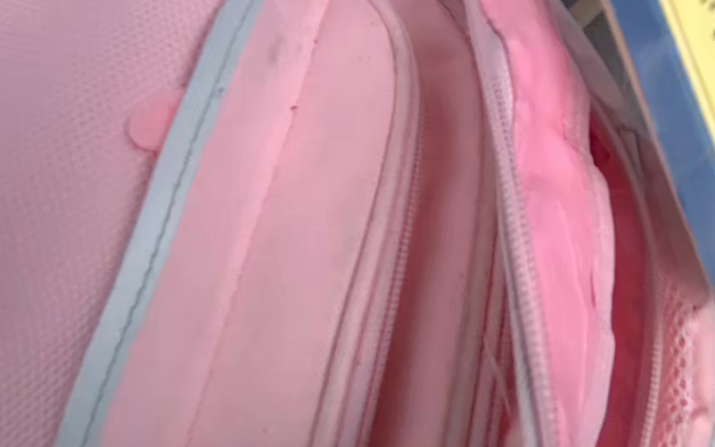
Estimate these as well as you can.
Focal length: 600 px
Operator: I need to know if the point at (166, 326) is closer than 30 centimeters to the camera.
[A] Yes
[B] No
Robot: A
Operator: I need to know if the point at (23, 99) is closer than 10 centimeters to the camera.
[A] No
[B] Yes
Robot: A
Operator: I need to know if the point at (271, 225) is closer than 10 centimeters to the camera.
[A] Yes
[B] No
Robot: B
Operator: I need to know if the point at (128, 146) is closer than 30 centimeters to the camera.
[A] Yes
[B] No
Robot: A
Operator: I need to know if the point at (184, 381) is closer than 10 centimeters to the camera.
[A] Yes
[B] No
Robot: B
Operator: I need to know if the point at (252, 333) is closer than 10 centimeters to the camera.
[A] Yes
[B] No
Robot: B
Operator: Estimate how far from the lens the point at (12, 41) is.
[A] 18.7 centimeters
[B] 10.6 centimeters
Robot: A
